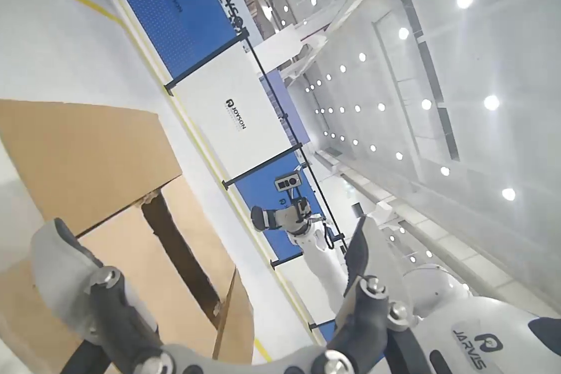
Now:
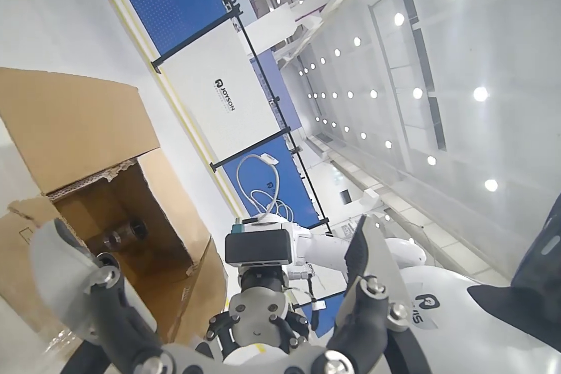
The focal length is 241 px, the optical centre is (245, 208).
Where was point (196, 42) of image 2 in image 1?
[206, 65]
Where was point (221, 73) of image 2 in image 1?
[232, 92]
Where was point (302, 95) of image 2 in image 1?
[309, 111]
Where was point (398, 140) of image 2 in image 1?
[409, 151]
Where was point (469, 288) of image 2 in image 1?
[530, 324]
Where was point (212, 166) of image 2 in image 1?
[224, 183]
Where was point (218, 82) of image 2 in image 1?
[229, 101]
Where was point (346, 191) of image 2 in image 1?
[358, 204]
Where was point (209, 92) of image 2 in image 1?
[220, 112]
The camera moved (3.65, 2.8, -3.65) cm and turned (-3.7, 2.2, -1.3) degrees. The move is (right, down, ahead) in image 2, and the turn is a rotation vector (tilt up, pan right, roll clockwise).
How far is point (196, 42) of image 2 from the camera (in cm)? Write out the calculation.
Same point in image 1: (206, 65)
Lens distortion: small
Without the rotation = (206, 65) rotated by (3.7, -2.2, 1.3) degrees = (198, 41)
Parallax in x = 198 − 196 = 2 px, too small to triangulate
Estimated depth ≈ 256.7 cm
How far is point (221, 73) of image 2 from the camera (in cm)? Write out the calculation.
Same point in image 1: (232, 92)
Lens distortion: small
Without the rotation = (232, 92) rotated by (3.7, -2.2, 1.3) degrees = (225, 71)
Parallax in x = 225 − 221 = 4 px, too small to triangulate
Estimated depth ≈ 268.2 cm
